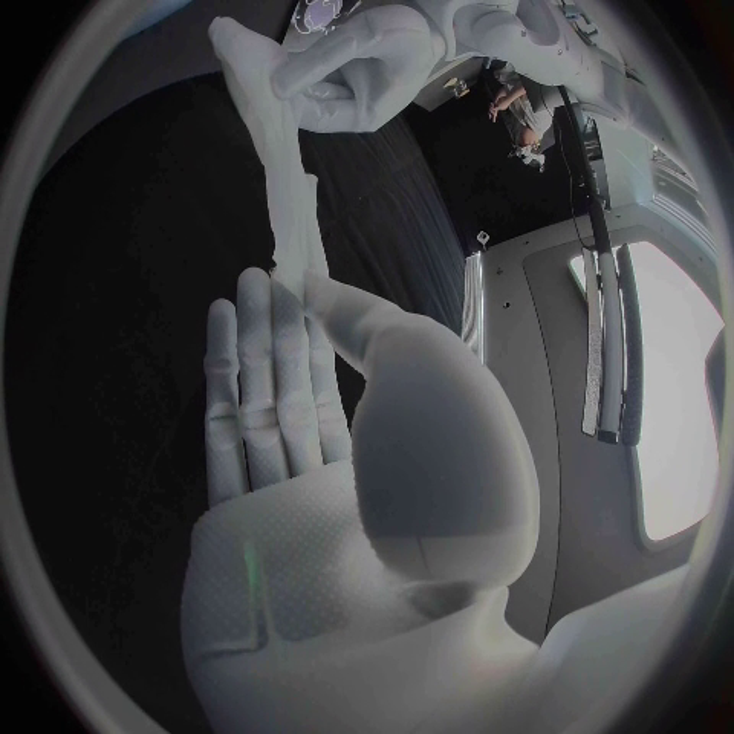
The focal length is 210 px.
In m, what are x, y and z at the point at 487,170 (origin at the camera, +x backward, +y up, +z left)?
(-1.691, 1.800, -1.446)

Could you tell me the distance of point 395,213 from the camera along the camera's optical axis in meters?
1.091

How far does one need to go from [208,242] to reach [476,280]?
2.447 meters

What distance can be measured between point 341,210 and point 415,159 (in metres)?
1.441

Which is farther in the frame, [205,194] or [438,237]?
[438,237]

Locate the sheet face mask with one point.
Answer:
(282, 201)

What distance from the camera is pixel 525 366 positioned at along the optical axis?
4.108 ft

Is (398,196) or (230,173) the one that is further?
(398,196)

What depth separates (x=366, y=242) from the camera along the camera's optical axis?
85.7cm

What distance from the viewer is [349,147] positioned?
830 mm

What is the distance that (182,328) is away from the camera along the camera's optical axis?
0.351 metres

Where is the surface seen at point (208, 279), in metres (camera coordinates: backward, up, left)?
(-0.398, 0.168, 0.365)

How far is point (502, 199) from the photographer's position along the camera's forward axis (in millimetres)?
1822

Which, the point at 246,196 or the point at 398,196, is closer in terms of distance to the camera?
the point at 246,196

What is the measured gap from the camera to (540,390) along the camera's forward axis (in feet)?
3.566

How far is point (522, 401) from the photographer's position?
114.9 cm

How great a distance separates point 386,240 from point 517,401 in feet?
3.950

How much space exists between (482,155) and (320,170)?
2186 millimetres
